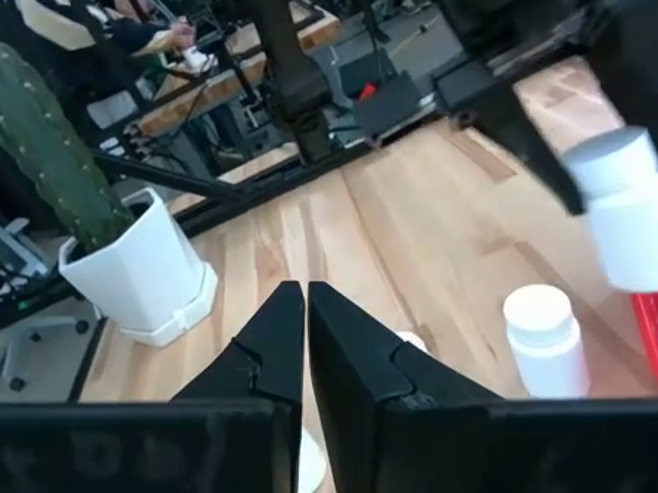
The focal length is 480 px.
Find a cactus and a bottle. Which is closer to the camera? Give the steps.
Cactus: at (16, 103), depth ≈ 43.7 cm
Bottle: at (543, 330), depth ≈ 26.7 cm
Compare the depths: 26.7 < 43.7
Answer: bottle
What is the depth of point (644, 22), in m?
0.198
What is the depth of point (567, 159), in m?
0.226
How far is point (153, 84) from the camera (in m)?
2.006
